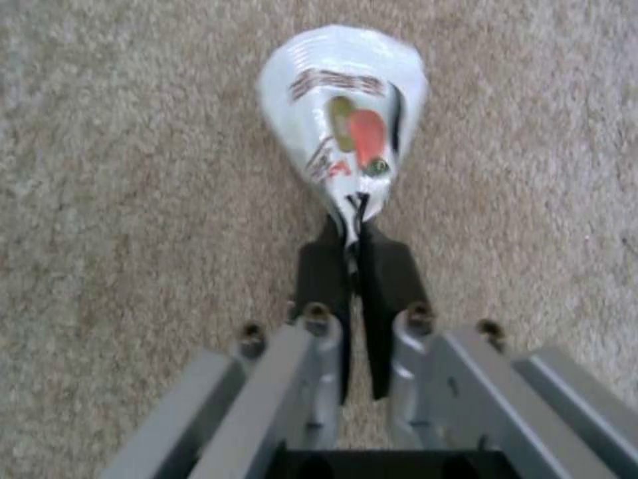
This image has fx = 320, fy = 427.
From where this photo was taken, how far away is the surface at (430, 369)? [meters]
0.086 m
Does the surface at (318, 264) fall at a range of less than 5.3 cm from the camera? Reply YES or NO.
NO
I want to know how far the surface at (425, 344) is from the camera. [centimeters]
8.7 cm
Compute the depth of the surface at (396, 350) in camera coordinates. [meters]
0.092 m
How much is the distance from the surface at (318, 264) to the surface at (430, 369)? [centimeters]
4.2 cm
